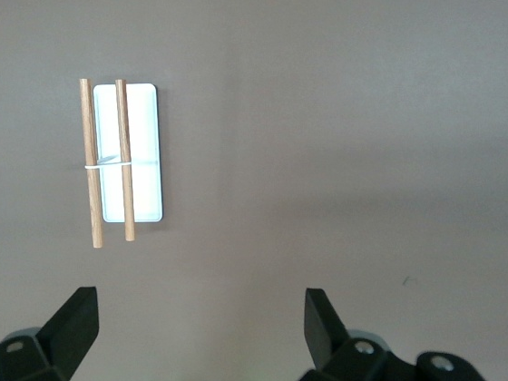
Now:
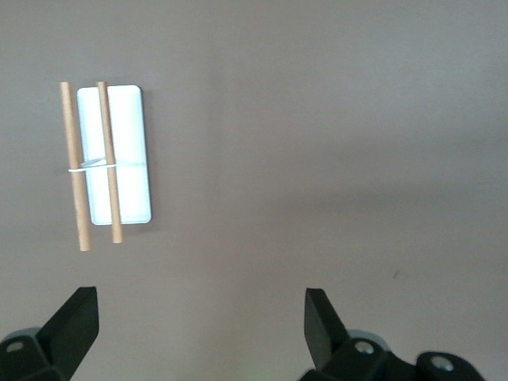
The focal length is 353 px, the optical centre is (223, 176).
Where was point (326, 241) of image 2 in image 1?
[336, 245]
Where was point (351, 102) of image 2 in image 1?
[367, 107]
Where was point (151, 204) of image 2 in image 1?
[162, 203]
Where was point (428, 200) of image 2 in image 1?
[441, 207]
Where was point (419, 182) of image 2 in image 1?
[432, 189]
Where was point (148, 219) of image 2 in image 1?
[159, 218]
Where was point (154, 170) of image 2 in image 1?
[167, 169]
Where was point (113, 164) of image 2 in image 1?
[129, 162]
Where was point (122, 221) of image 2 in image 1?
[135, 219]
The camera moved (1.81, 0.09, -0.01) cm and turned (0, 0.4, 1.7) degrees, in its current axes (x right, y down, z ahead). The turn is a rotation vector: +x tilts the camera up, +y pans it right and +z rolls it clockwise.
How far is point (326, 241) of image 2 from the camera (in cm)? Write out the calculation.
Match in image 1: (336, 245)
Lens distortion: small
Without the rotation = (336, 245) rotated by (0, -0.4, -1.7) degrees = (335, 242)
Parallax in x = 335 − 326 = 9 px, too small to triangulate
Depth ≈ 64.2 cm
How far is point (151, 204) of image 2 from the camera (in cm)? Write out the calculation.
Match in image 1: (162, 203)
Lens distortion: small
Without the rotation = (162, 203) rotated by (0, -0.4, -1.7) degrees = (160, 205)
Parallax in x = 160 − 151 = 9 px, too small to triangulate
Depth ≈ 63.1 cm
